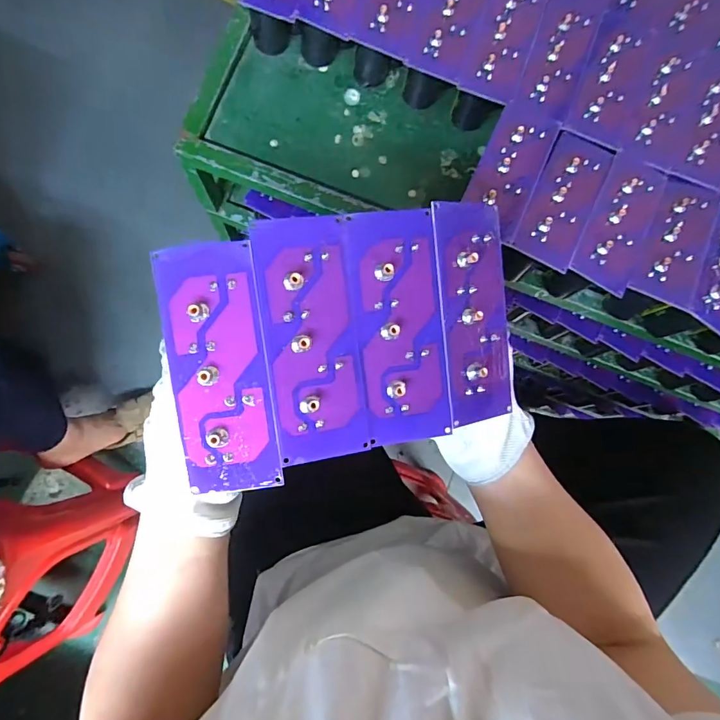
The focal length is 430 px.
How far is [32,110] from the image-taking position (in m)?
1.255

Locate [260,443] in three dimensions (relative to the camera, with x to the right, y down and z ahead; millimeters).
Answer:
(-57, 48, 244)

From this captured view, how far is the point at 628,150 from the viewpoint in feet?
1.361

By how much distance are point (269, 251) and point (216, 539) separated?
0.680 feet

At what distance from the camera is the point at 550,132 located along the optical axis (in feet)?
1.323

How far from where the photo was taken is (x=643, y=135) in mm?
422

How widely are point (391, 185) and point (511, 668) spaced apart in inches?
15.83

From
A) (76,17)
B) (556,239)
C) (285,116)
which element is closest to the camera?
(556,239)

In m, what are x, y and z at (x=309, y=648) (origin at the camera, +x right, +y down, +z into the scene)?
(-0.027, 0.154, 0.227)

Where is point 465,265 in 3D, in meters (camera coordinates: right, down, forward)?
(0.065, -0.058, 0.270)

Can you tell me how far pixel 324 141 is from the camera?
0.442 metres

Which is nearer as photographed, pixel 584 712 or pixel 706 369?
pixel 584 712

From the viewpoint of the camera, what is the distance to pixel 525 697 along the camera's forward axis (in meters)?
0.198

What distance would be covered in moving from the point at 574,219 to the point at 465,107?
159 mm

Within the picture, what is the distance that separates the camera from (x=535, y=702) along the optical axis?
0.642ft

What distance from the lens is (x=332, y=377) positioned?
252mm

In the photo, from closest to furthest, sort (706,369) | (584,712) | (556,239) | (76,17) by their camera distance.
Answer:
(584,712), (556,239), (706,369), (76,17)

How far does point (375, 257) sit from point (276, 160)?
0.797 feet

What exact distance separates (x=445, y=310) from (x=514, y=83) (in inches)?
11.32

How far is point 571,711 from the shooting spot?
0.627 feet

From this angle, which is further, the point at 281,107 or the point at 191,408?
the point at 281,107

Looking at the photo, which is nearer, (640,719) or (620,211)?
(640,719)

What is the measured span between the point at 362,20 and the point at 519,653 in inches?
19.95
